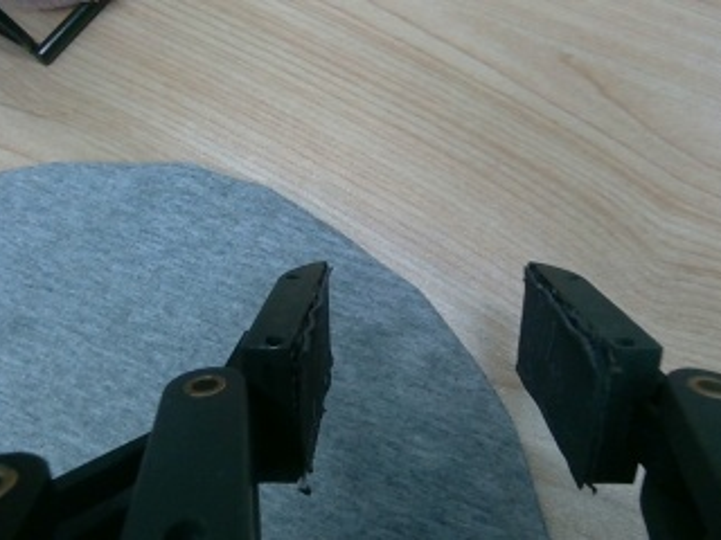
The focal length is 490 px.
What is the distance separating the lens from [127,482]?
6.3 cm

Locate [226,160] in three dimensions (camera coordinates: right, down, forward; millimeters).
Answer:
(-39, -32, 144)

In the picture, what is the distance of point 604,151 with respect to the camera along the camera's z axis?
13.5 cm

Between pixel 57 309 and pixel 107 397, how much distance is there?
0.090ft

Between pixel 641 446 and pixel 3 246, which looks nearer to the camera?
pixel 641 446

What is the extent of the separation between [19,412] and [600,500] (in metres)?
0.141

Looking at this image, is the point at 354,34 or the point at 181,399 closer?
the point at 181,399

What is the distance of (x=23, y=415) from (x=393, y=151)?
4.60 inches

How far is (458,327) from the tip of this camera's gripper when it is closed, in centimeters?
1.9

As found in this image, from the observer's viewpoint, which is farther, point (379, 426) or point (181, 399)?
point (379, 426)

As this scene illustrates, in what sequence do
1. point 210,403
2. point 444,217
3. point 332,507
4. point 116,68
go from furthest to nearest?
point 116,68 → point 444,217 → point 332,507 → point 210,403

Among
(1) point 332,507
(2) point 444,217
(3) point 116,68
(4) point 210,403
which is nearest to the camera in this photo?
(4) point 210,403

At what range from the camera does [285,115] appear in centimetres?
14.7

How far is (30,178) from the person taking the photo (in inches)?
5.50

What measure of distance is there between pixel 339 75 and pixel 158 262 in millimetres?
76

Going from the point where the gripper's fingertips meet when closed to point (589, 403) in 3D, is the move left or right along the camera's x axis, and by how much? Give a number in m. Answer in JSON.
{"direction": "right", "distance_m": 0.019}

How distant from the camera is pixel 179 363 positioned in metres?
0.124

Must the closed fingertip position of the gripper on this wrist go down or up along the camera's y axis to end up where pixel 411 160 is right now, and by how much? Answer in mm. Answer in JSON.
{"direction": "up", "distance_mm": 38}

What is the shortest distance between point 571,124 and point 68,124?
0.494 ft

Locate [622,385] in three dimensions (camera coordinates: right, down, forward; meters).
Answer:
(0.036, 0.016, 0.065)

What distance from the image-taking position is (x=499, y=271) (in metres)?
0.128

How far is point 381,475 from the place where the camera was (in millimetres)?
111

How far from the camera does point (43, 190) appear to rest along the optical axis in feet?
0.456

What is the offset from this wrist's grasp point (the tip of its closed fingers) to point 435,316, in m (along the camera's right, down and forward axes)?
(0.005, 0.005, 0.012)

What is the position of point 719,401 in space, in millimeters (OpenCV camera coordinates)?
(45, 17, 59)

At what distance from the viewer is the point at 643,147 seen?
0.441 feet
